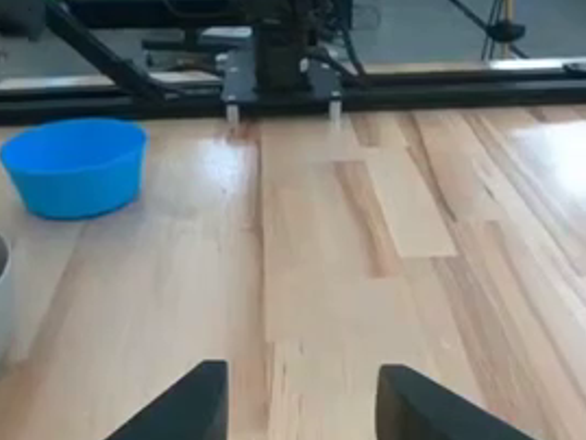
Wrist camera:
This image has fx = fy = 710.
larger camera distance pixel [234, 323] or pixel [260, 175]:
pixel [260, 175]
foreground pick, pixel [310, 240] vs pixel [46, 360]:
pixel [46, 360]
true distance pixel [358, 397] to pixel [46, 360]:
18 centimetres
depth to pixel [299, 390]:
37 centimetres
camera range to pixel [188, 151]:
67 centimetres
Distance (pixel [299, 390], pixel [234, 323]):
7 centimetres
measured distance pixel [188, 151] to pixel [310, 240]:
21 centimetres
